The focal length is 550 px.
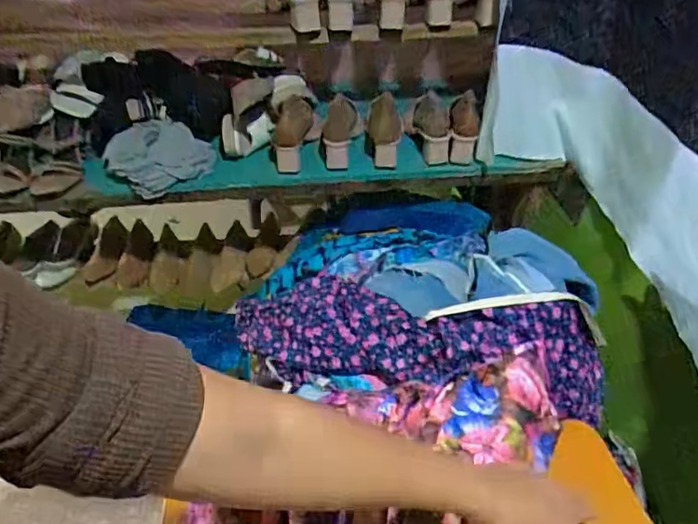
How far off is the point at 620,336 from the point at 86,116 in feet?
3.95

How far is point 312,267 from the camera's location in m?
1.05

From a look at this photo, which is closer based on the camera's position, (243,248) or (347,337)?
(347,337)

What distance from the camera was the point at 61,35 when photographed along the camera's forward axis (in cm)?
119.3

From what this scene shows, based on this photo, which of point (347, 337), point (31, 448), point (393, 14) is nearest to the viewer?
point (31, 448)

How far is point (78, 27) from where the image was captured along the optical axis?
1.21 m

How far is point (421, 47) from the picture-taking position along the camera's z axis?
3.680ft

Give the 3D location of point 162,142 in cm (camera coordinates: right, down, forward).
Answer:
(-37.1, -23.8, 110.2)

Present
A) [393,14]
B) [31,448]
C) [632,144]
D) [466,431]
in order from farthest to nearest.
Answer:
[632,144] > [393,14] > [466,431] > [31,448]

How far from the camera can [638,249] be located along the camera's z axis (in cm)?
95.4

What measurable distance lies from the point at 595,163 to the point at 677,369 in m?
0.43

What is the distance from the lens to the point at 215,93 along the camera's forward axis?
1169 mm

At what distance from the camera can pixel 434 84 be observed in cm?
130.3

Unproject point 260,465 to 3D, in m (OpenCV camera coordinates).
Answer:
(-0.053, 0.122, 0.330)

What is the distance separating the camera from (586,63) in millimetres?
1078

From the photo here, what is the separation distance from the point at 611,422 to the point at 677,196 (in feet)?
1.69

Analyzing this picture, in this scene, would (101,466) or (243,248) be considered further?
(243,248)

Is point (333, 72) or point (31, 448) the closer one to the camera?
point (31, 448)

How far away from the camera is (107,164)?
1.08 metres

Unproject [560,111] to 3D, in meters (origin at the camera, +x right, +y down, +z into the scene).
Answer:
(0.431, -0.306, 1.117)

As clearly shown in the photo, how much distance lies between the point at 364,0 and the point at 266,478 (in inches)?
38.55

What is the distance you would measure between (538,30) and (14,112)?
1.06 m

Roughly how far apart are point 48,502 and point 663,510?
1.22m
